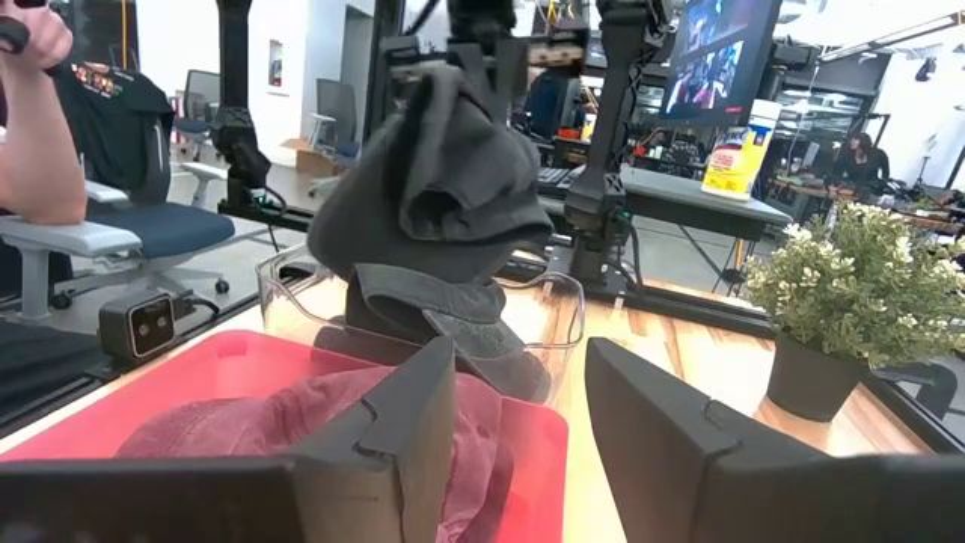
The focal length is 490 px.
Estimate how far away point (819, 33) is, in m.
4.498
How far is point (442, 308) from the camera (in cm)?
33.0
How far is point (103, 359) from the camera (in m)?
0.412
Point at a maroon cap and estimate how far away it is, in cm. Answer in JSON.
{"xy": [249, 427], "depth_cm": 26.3}
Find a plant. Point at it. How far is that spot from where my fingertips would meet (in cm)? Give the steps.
Where the fingertips would meet: at (524, 357), depth ≈ 10.9 cm
Plant: at (855, 288), depth ≈ 42.2 cm
Forward = object depth - fingertip depth = 42.2 - 10.9 = 31.3 cm
Right of the fingertips ≈ 32.1 cm
Down from the fingertips ≈ -0.5 cm
Straight-line distance = √(forward² + right² + down²) = √(31.3² + 32.1² + (-0.5)²) = 44.8 cm
